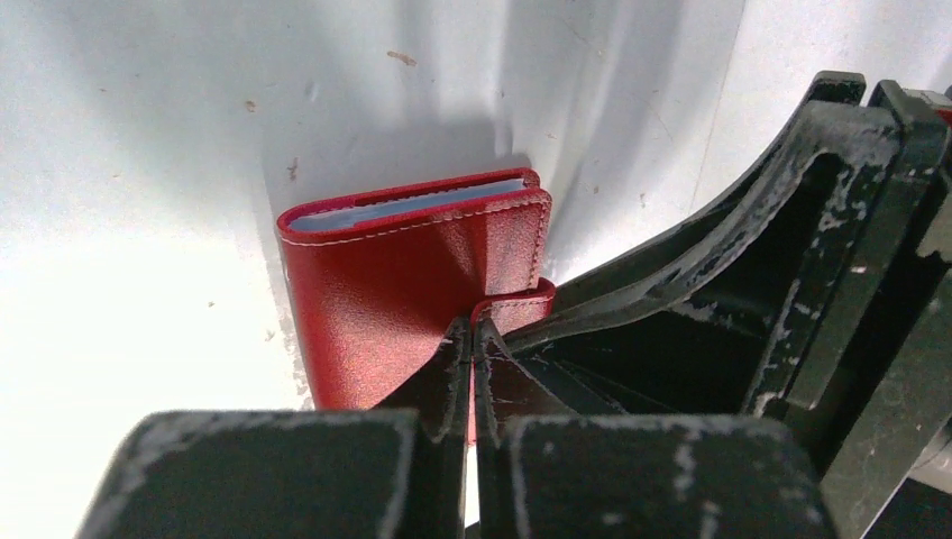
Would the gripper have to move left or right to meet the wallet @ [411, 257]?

left

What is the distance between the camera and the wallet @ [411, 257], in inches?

5.1 inches

